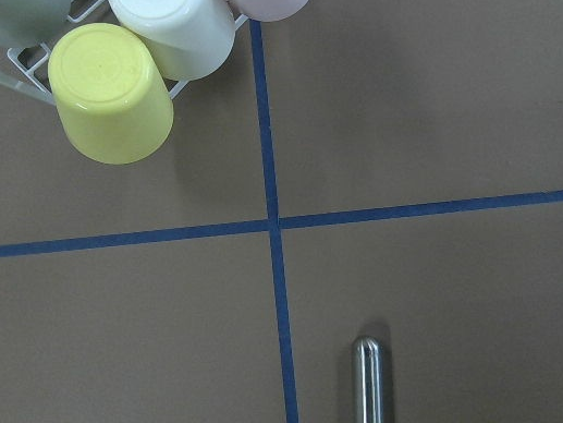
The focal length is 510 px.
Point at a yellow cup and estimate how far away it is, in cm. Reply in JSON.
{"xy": [113, 101], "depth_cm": 28.7}
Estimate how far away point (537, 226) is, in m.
0.429
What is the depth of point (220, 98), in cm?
44.1
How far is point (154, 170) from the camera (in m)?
0.436
